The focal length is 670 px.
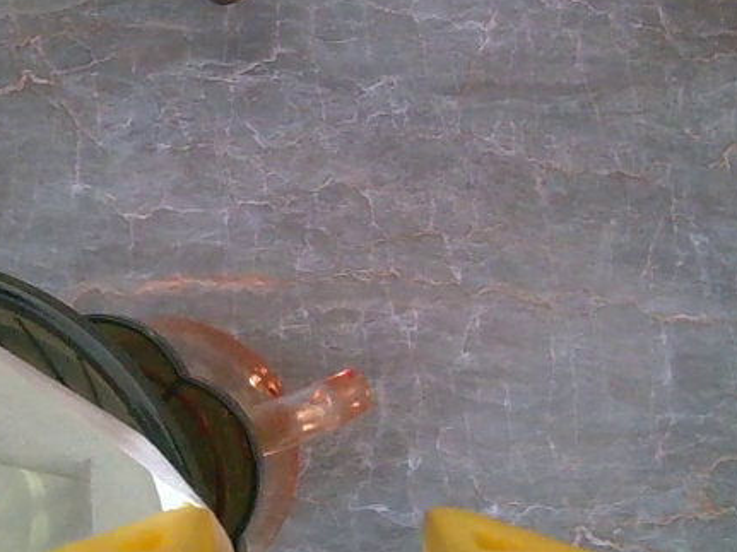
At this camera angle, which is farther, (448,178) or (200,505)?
(448,178)

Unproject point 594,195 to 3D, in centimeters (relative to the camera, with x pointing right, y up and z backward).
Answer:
(9.0, 3.2, -27.5)

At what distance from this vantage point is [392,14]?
28.1 cm

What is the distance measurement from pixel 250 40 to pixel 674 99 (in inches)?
6.89

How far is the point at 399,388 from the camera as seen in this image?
0.262m

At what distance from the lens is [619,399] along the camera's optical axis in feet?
0.871

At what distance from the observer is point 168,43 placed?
0.275 metres

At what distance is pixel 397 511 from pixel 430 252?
0.102m

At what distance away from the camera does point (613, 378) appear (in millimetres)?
266

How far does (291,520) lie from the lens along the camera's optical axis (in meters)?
0.254

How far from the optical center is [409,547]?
255mm

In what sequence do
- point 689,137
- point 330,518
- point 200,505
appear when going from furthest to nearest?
point 689,137 → point 330,518 → point 200,505

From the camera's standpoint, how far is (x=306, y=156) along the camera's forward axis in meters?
0.272

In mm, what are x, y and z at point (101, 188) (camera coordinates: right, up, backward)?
(-109, 36, -267)

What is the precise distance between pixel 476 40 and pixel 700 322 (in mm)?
144

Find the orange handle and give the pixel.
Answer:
(310, 402)

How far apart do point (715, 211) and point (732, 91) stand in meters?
0.050
